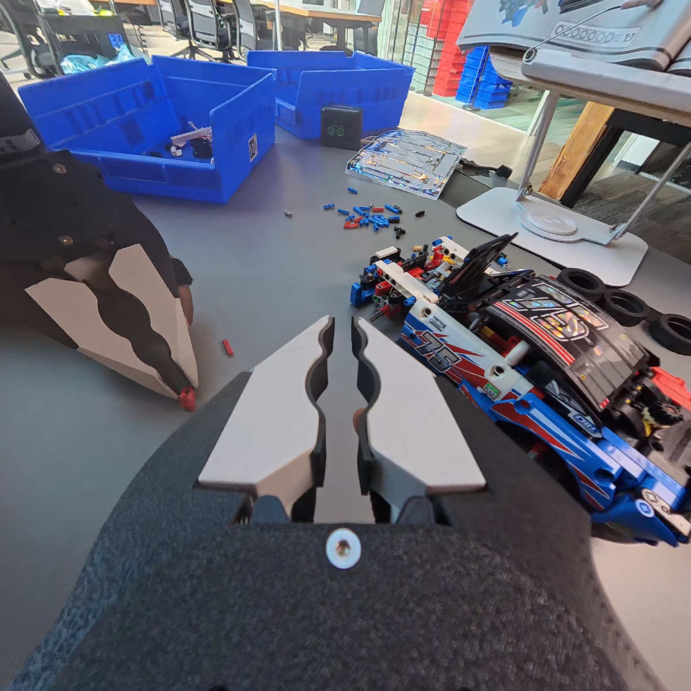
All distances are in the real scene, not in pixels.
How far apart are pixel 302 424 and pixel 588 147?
2.738 m

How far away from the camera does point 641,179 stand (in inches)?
103.11

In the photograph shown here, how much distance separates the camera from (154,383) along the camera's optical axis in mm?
192

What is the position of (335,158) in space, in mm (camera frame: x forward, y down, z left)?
(526, -340, 17)

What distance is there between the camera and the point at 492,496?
0.061 meters

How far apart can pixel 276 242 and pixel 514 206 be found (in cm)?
36.4

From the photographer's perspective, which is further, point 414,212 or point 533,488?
point 414,212

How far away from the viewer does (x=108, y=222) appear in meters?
0.180

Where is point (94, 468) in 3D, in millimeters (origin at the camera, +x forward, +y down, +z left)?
(175, 74, 151)

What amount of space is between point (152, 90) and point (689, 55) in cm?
67.3

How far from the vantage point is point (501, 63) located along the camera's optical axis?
340mm

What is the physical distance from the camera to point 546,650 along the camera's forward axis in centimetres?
3.9

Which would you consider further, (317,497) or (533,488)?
(317,497)

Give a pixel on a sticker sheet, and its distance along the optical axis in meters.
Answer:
(407, 161), 0.490 meters

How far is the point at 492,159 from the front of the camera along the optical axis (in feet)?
8.894

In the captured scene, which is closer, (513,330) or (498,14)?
(513,330)

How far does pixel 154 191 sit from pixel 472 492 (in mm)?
477

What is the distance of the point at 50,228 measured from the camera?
167 mm
